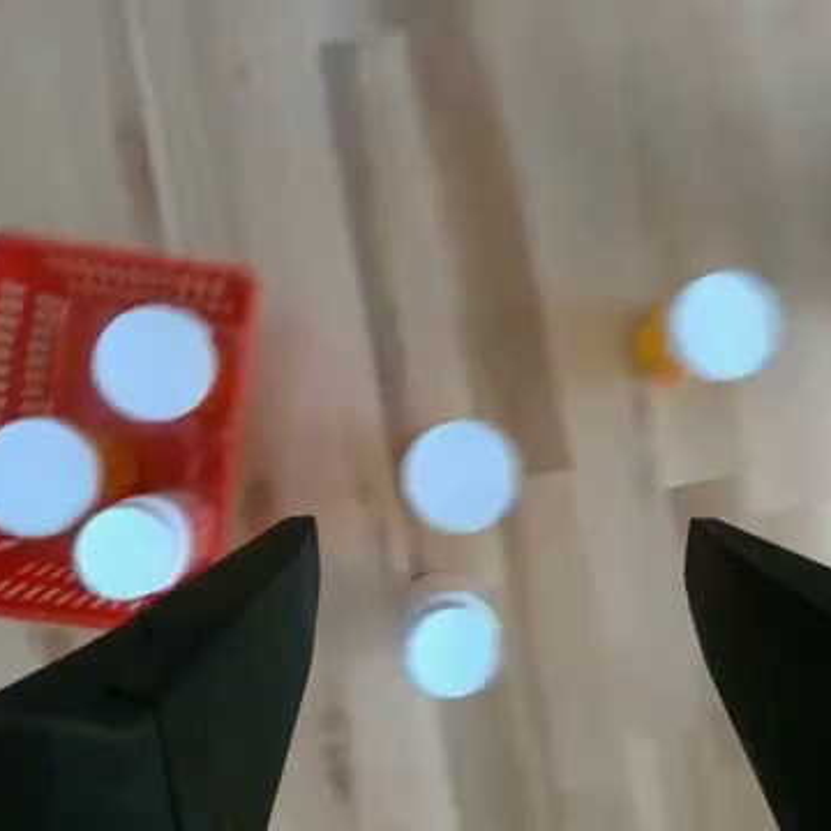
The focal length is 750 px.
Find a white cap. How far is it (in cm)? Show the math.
Pixel: (155, 361)
Opposite edges: (93, 363), (215, 363)
Apparent span = 215 − 93 = 122 px
Actual span ≈ 4.6 cm
Depth = focal length × actual span ÷ apparent span = 750 × 4.6 ÷ 122 = 28.3 cm
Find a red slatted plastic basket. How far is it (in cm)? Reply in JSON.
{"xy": [51, 287], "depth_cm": 33.1}
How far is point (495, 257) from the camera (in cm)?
37.1
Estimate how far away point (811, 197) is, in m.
0.383
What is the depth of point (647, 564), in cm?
37.1
